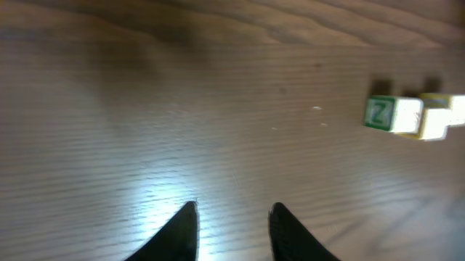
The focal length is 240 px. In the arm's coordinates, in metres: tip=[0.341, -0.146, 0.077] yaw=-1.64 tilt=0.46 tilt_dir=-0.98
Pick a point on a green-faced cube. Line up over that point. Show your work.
Green-faced cube: at (393, 113)
Where the gripper would land: (190, 156)
Error right in the picture ≈ 0.167 m
Error up in the picture ≈ 0.031 m
Picture right, in the arm's axes = (cos(yaw), sin(yaw)) = (cos(-1.64), sin(-1.64)) = (-0.069, -0.998)
Picture up, in the arm's axes = (-sin(yaw), cos(yaw)) = (0.998, -0.069)
Move = error right × picture right + error up × picture up = 0.167 × (-0.069, -0.998) + 0.031 × (0.998, -0.069) = (0.019, -0.169) m
Target = tip + move = (0.341, -0.146) + (0.019, -0.169) = (0.360, -0.315) m
Length of the move = √(0.019² + (-0.169)²) = 0.170 m
Lined up before the move (within 0.02 m)? 0.170 ≥ 0.02, so no
